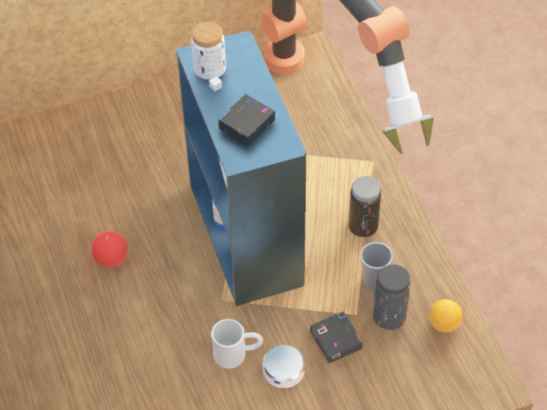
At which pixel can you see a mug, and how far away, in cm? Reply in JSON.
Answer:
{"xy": [231, 343], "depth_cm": 272.2}

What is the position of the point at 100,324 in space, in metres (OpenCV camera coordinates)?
(-0.361, 0.249, 2.759)

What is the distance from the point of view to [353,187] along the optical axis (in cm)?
278.3

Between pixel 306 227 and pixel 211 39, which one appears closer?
pixel 211 39

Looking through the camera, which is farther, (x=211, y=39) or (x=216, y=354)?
(x=216, y=354)

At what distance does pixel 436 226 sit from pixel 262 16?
0.940m

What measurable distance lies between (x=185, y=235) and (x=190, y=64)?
45.8cm

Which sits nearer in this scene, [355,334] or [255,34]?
[355,334]

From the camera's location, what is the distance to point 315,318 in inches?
108.72

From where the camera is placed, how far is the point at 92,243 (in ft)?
9.237

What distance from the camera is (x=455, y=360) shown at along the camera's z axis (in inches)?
106.19

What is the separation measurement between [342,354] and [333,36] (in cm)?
168.3

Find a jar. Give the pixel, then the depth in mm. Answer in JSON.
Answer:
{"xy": [364, 207], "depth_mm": 2786}

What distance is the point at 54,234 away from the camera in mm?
2897

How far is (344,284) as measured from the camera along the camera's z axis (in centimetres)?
281.0

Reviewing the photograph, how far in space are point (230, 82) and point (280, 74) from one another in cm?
62.3

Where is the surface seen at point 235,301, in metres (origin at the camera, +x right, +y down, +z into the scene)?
(-0.080, 0.203, 2.767)

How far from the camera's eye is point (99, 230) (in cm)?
290.2

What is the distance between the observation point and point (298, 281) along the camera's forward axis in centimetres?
278.5
